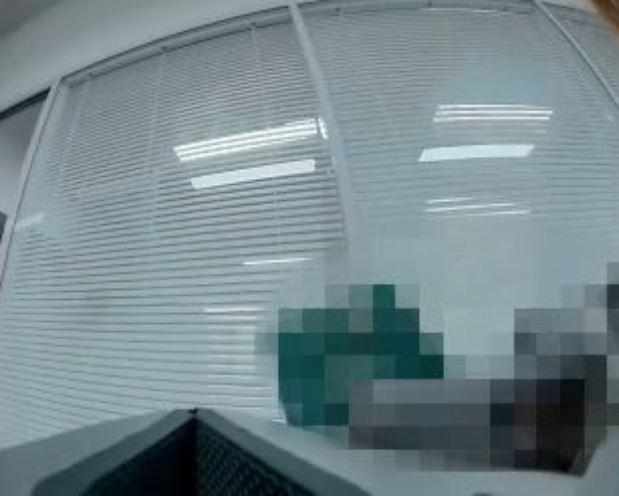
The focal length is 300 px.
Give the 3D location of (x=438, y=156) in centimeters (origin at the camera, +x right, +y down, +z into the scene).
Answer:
(34.6, -23.6, 82.6)

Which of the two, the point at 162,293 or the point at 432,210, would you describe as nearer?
the point at 162,293

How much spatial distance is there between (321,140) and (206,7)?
88.8 cm

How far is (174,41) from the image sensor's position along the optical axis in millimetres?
1020

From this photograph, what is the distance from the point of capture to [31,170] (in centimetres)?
80.8

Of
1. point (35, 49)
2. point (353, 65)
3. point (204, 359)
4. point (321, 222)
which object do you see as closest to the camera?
point (204, 359)

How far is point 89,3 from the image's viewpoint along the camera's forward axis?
4.077 ft

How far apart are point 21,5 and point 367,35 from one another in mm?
2363

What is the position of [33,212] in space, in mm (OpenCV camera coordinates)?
(-925, -143, 752)

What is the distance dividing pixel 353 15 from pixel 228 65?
524 mm

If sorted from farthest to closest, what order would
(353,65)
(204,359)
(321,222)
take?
(353,65), (321,222), (204,359)

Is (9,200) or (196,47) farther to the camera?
(9,200)

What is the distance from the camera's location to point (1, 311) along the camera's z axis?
1.999ft

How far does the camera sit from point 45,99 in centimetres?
101.0

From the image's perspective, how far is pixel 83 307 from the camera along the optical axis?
0.65 m

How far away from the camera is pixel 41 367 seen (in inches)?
22.61

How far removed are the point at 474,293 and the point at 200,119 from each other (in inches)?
34.63

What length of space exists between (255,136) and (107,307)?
636 millimetres

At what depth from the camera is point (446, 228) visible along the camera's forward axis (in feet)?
2.47

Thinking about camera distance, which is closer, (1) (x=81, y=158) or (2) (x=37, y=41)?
(1) (x=81, y=158)

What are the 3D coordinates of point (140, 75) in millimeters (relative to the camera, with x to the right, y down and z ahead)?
(-613, -710, 990)

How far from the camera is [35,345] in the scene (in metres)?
0.59

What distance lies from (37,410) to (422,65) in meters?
1.56
